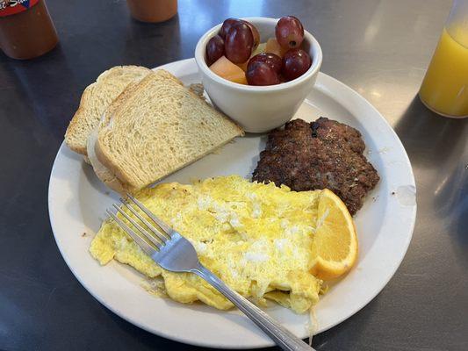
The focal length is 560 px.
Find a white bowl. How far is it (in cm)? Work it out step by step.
Pixel: (259, 97)
Edge pixels: (205, 88), (314, 82)
Span in pixels = √((314 - 205)² + (88 - 82)²) = 109 px
Physical span ≈ 8.7 cm
Distance = focal length · physical span / span in pixels = 560 · 8.7 / 109 = 44.7 cm
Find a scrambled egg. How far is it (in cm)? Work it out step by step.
Pixel: (230, 240)
Edge pixels: (102, 228), (309, 247)
Span in pixels = √((309 - 102)² + (247 - 228)²) = 208 px
Physical span ≈ 14.7 cm
Distance = focal length · physical span / span in pixels = 560 · 14.7 / 208 = 39.6 cm
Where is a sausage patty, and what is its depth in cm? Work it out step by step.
Pixel: (319, 160)
Edge pixels: (266, 147), (378, 175)
Span in pixels = √((378 - 266)² + (175 - 147)²) = 115 px
Physical span ≈ 9.0 cm
Distance = focal length · physical span / span in pixels = 560 · 9.0 / 115 = 43.8 cm
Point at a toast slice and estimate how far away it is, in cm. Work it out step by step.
Pixel: (157, 131)
Edge pixels: (96, 157), (215, 110)
Span in pixels = √((215 - 96)² + (157 - 110)²) = 128 px
Physical span ≈ 10.5 cm
Distance = focal length · physical span / span in pixels = 560 · 10.5 / 128 = 45.9 cm
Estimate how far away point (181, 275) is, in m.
0.375
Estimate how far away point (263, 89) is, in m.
0.421
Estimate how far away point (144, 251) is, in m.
0.387
